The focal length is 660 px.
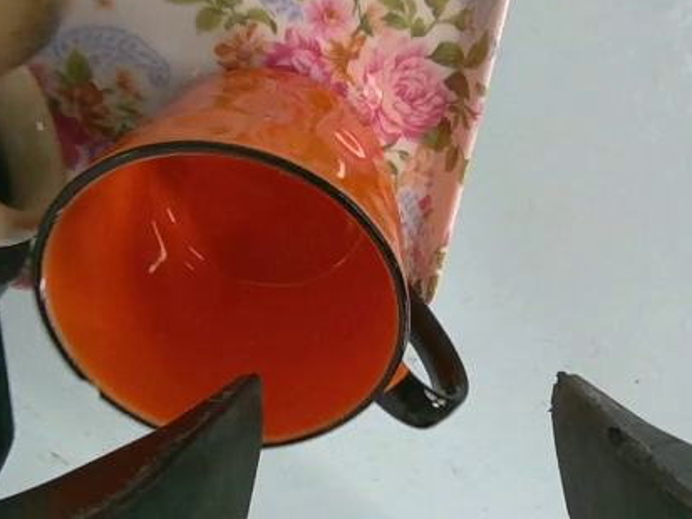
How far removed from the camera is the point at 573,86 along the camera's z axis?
218 mm

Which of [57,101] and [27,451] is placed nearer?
[57,101]

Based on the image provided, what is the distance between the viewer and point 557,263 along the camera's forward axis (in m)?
0.25

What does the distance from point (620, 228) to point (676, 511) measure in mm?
185

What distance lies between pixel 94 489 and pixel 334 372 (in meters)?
0.10

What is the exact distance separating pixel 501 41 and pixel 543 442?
0.18 m

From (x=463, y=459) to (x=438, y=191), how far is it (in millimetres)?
141

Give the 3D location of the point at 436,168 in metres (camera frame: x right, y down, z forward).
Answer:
(0.032, -0.032, 0.229)

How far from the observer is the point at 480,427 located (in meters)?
0.29

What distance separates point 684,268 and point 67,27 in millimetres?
233

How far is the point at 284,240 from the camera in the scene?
24.2 centimetres

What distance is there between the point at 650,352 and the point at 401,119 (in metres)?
0.15

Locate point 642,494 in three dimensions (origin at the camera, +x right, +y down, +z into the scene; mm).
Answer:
(41, 33, 84)

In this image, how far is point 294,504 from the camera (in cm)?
32.1

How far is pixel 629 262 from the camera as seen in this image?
24.8 centimetres

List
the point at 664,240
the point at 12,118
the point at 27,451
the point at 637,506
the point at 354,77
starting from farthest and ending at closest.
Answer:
1. the point at 27,451
2. the point at 664,240
3. the point at 354,77
4. the point at 12,118
5. the point at 637,506

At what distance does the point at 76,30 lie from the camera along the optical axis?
0.711ft

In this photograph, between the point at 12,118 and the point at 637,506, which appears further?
the point at 12,118

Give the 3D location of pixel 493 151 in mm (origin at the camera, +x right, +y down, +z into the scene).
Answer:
(52, -38, 230)

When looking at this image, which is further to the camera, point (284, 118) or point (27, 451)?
point (27, 451)

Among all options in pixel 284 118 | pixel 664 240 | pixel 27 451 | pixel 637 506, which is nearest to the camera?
pixel 637 506

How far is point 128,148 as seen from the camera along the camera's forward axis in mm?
146

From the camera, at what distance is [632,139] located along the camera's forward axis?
0.738 ft
